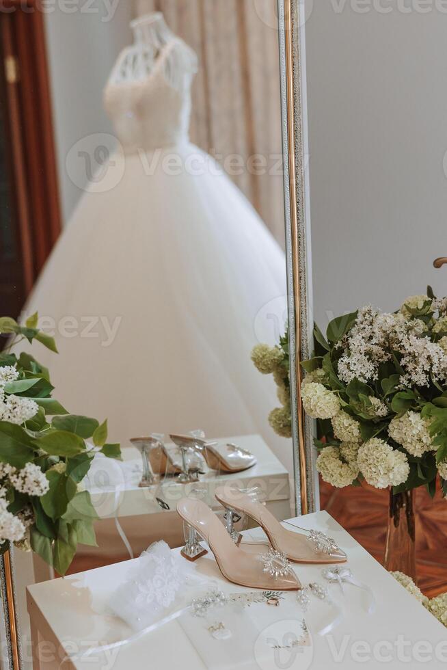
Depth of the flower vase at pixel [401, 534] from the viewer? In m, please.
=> Along the camera's viewing axis, the flower vase at pixel [401, 534] is 1.724 metres out.
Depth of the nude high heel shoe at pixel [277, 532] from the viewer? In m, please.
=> Along the camera's viewing axis, the nude high heel shoe at pixel [277, 532] is 1.580 metres out.
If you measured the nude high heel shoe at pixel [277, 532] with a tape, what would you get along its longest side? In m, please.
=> Measured along its longest side, the nude high heel shoe at pixel [277, 532] is about 0.242 metres.
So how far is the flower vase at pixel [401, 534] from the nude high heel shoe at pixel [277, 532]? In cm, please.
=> The flower vase at pixel [401, 534] and the nude high heel shoe at pixel [277, 532] sit about 27.7 centimetres from each other.
